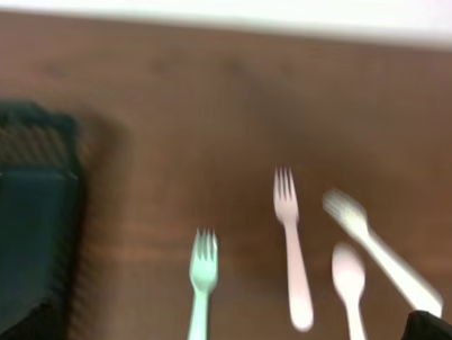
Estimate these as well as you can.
Assuming the green fork @ (204, 260) does not move, does the gripper need to slide leftward to line up with it?

Yes

To put the spoon @ (349, 274) where the green fork @ (204, 260) is, should it go right or left in the photo?

Left

